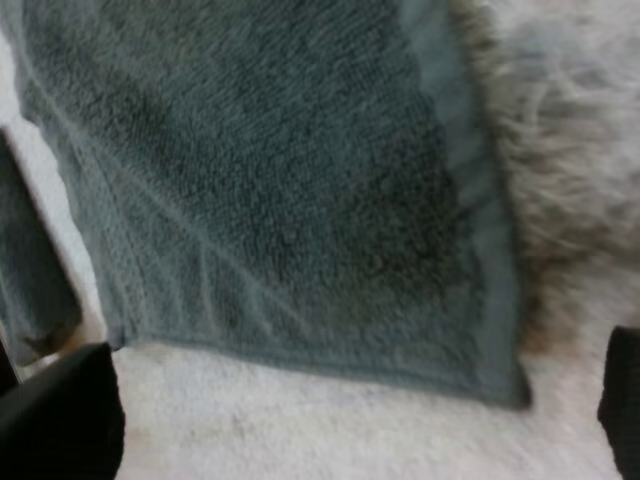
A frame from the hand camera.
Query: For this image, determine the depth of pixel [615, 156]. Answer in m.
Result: 0.113 m
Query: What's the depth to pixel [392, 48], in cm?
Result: 14.4 cm
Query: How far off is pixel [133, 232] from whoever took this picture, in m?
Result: 0.290 m
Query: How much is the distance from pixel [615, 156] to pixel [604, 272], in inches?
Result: 0.9 in
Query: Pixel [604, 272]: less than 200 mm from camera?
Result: yep
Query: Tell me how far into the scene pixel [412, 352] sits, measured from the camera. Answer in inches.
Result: 6.6 in
